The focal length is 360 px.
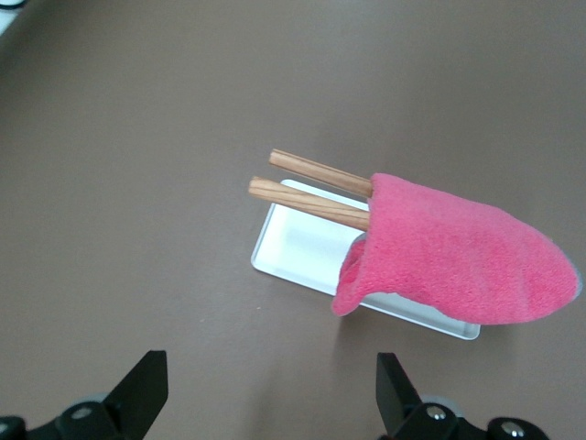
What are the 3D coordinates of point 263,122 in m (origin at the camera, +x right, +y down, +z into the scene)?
(-0.038, -0.118, 0.414)

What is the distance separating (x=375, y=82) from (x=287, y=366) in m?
0.342

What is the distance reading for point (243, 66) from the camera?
0.440m

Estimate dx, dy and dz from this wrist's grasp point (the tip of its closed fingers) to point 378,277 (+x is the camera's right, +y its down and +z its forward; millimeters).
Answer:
(60, -30, 47)

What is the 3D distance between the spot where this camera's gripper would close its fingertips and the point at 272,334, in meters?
0.178

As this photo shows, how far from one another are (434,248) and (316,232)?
16.8cm

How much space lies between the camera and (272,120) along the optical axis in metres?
0.415

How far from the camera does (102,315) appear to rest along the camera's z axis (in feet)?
1.106

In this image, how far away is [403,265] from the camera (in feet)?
0.691

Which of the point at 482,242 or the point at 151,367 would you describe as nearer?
the point at 151,367

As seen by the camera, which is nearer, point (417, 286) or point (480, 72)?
point (417, 286)

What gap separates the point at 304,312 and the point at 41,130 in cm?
35.8

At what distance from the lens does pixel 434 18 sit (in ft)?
1.564

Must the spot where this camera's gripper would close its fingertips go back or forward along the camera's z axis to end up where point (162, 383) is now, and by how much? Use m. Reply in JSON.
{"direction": "back", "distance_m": 0.020}

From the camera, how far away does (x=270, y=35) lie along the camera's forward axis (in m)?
0.458

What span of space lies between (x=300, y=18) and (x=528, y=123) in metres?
0.317

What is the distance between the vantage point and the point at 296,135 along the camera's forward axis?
410 millimetres

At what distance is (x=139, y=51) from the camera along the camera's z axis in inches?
17.42

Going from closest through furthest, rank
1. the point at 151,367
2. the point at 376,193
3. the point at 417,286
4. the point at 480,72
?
the point at 151,367 < the point at 417,286 < the point at 376,193 < the point at 480,72

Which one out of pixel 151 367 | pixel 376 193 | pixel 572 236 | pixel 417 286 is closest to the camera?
pixel 151 367

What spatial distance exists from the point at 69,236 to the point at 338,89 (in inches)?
13.49

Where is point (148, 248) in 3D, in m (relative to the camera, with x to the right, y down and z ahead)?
(-0.150, 0.025, 0.360)

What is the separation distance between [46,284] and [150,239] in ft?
0.350

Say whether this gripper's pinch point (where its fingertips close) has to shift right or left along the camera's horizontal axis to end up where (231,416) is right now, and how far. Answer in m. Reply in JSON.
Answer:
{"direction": "left", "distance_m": 0.047}

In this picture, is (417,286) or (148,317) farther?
(148,317)

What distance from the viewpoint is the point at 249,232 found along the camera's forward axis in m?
0.369

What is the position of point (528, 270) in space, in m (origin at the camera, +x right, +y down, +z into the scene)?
(0.146, 0.029, 0.221)
